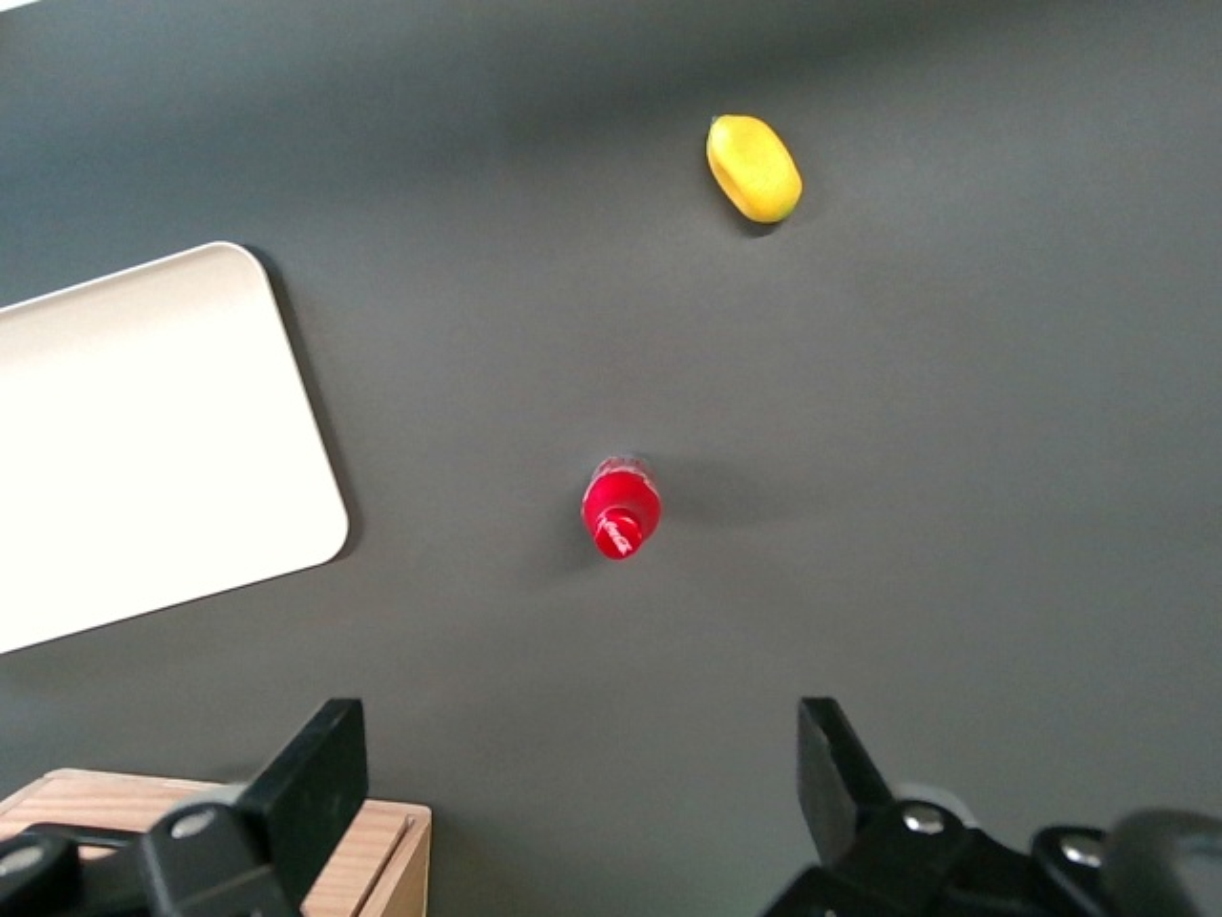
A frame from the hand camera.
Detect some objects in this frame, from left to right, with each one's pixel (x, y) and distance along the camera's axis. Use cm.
- white tray: [161, 446], 58.8 cm
- wooden box: [380, 868], 53.8 cm
- red bottle: [621, 503], 47.5 cm
- yellow mango: [747, 159], 53.0 cm

